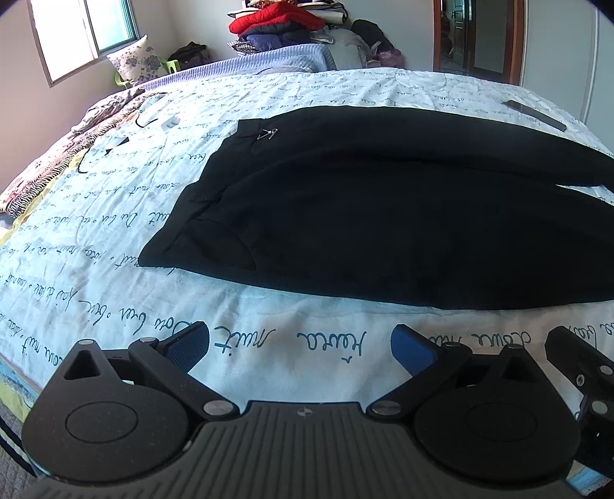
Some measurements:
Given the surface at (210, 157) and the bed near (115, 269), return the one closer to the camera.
the bed near (115, 269)
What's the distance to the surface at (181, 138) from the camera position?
roughly 45.5cm
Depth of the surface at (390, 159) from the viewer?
roughly 30.3cm
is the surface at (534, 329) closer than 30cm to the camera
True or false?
true
